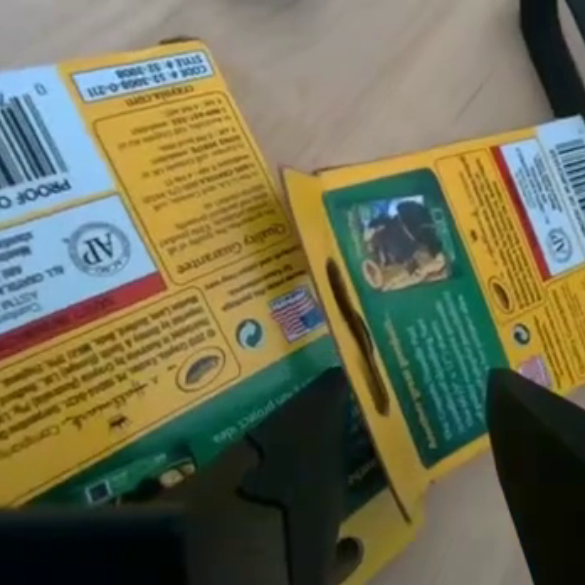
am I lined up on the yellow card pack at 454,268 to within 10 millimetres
no
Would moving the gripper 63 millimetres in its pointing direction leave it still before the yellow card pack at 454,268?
no
